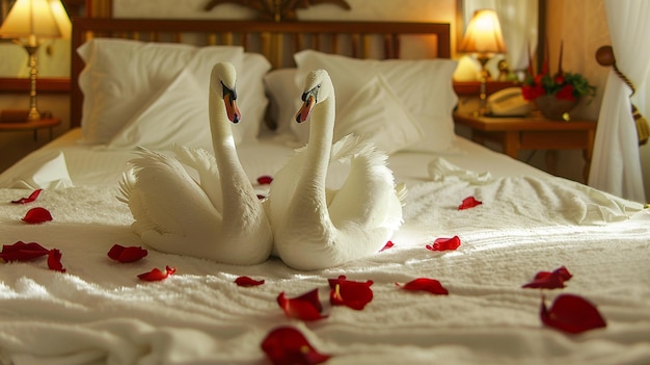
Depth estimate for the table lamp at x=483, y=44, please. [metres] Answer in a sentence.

The table lamp at x=483, y=44 sits 4.54m from the camera.

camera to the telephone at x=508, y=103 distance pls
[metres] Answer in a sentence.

The telephone at x=508, y=103 sits 4.59m from the camera.

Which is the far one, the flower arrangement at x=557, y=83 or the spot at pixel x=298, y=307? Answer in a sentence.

Between the flower arrangement at x=557, y=83 and the spot at pixel x=298, y=307, the more distant from the lens is the flower arrangement at x=557, y=83.

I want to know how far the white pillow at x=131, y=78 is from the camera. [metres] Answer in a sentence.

The estimated depth of the white pillow at x=131, y=78 from the camera is 4.13m.

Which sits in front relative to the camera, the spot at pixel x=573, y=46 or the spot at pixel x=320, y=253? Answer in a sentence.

From the camera's viewpoint, the closer of the spot at pixel x=573, y=46 and the spot at pixel x=320, y=253 is the spot at pixel x=320, y=253.

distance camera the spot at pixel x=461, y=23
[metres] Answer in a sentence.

Seen from the camera, the spot at pixel x=461, y=23 lies at a depth of 4.75m.

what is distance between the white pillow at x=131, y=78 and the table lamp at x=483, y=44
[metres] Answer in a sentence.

The white pillow at x=131, y=78 and the table lamp at x=483, y=44 sit about 1.50m from each other.

